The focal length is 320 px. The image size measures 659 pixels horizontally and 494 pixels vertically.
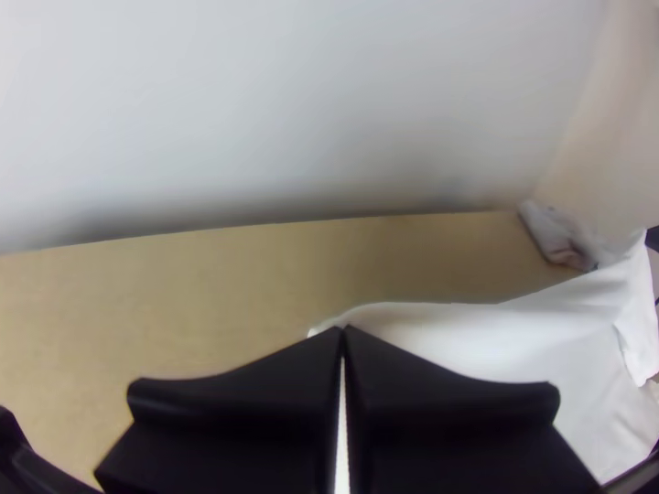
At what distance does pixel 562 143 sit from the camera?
2.980 feet

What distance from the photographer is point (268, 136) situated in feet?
1.645

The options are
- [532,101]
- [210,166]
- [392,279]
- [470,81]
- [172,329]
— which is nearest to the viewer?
[172,329]

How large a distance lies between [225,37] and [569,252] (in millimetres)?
711

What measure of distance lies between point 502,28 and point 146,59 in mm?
701

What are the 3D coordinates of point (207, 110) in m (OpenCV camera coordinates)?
(-0.189, -0.211, 0.429)

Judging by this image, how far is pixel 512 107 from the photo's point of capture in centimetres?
68.2

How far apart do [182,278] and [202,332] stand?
0.068 metres

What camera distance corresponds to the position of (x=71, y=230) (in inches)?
17.04

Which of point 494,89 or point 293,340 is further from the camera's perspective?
point 494,89

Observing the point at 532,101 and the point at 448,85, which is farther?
the point at 532,101

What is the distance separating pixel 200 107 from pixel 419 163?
18.86 inches

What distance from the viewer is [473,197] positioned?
0.862m

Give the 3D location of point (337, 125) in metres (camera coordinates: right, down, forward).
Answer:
(0.013, -0.217, 0.538)

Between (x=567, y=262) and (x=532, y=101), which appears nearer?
(x=567, y=262)

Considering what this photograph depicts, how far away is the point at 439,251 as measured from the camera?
1.404 ft

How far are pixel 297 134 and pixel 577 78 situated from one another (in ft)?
3.266

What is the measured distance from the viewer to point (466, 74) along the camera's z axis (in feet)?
1.844

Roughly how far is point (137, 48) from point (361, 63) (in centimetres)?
36.2

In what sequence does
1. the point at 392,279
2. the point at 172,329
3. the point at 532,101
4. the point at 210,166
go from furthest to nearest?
1. the point at 532,101
2. the point at 210,166
3. the point at 392,279
4. the point at 172,329

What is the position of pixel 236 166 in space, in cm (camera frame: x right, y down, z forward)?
(-15.9, -13.8, 51.0)

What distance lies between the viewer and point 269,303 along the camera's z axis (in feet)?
0.963

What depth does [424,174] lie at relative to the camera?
711mm
